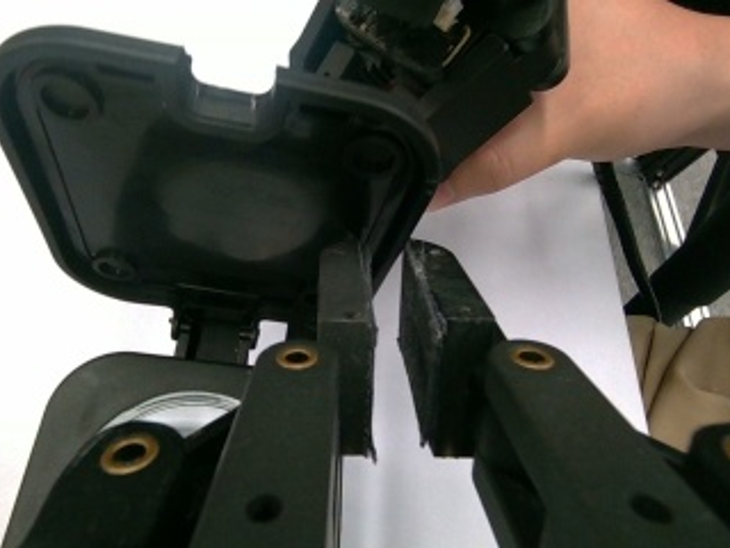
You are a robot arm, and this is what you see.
**What is the depth value of the spot at (343, 71)? Reply in plain English.**
Approximately 15 cm.

**What is the depth value of the spot at (327, 51)? Reply in plain English.**
Approximately 15 cm.

**What is the depth value of the spot at (639, 97)? Reply in plain English.**
Approximately 16 cm.

